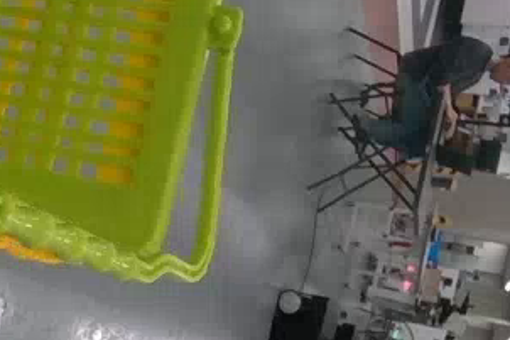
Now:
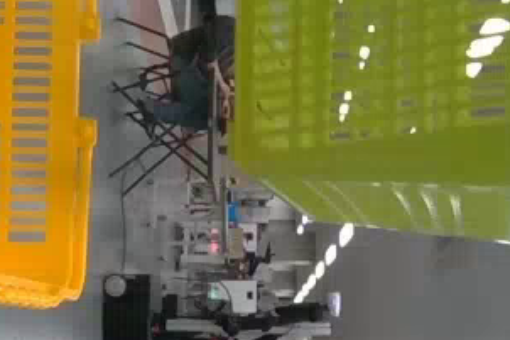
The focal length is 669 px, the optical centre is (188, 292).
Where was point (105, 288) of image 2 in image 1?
[279, 302]
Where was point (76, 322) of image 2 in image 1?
[241, 329]
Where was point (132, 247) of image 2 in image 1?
[317, 268]
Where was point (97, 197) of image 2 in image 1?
[289, 208]
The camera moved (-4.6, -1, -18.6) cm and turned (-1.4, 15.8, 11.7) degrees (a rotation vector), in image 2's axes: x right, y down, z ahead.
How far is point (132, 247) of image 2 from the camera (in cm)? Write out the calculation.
Match in image 1: (317, 268)
Lens distortion: small
With the camera's turn undone = (317, 268) rotated by (1.4, -15.8, -11.7) degrees = (123, 245)
Parallax in x = 123 - 132 = -9 px, too small to triangulate
Estimated depth ~ 548.1 cm
